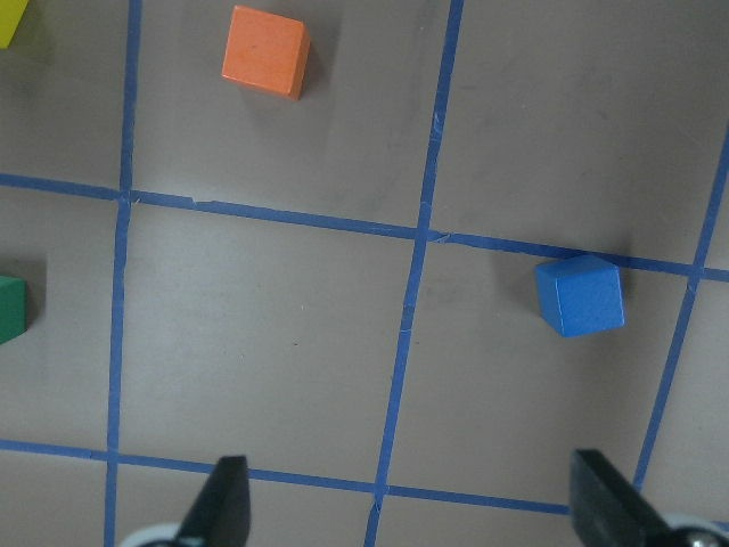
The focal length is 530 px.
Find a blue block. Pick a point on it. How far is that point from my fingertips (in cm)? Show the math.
Where the fingertips would meet: pixel (405, 464), depth ≈ 16.0 cm
Blue block: pixel (581, 295), depth ≈ 40.2 cm
Forward = object depth − fingertip depth = 40.2 − 16.0 = 24.2 cm
Right of the fingertips ≈ 15.1 cm
Down from the fingertips ≈ -4.1 cm
Distance = √(forward² + right² + down²) = √(24.2² + 15.1² + (-4.1)²) = 28.8 cm
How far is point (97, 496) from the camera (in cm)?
48.9
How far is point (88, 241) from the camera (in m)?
0.44
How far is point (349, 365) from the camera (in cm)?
46.5
